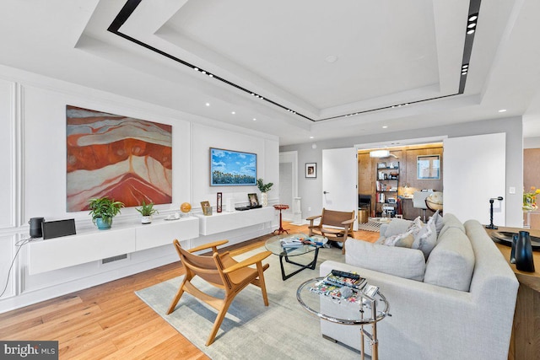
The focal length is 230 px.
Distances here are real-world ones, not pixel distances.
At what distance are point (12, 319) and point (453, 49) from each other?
4966 mm

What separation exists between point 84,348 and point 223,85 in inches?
120

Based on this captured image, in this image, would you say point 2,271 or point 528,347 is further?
point 2,271

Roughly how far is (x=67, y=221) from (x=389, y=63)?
4.16m

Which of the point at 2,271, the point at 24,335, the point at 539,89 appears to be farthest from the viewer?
the point at 539,89

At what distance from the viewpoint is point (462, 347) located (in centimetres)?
133

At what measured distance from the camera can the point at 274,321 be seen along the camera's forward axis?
2131 millimetres

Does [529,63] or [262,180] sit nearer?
[529,63]

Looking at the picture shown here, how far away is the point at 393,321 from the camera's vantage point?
5.04 feet

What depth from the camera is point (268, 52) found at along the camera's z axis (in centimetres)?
252

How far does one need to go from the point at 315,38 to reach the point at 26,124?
319 cm

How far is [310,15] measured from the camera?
195 centimetres

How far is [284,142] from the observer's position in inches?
269

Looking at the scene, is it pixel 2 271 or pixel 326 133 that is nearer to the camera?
pixel 2 271

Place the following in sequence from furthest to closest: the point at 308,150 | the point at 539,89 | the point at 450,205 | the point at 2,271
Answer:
1. the point at 308,150
2. the point at 450,205
3. the point at 539,89
4. the point at 2,271

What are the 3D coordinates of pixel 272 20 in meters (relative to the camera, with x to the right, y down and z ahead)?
(0.02, -1.40, 2.02)

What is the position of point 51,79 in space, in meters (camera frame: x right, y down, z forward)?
(-2.46, -1.13, 2.58)

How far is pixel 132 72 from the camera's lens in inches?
96.4

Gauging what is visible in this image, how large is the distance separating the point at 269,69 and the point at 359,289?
2.61 meters

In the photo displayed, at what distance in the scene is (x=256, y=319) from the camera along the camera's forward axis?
216cm

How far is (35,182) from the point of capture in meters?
2.54

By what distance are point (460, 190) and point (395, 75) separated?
2890 millimetres

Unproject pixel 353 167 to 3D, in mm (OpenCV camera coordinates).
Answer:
(2076, -316, 5738)
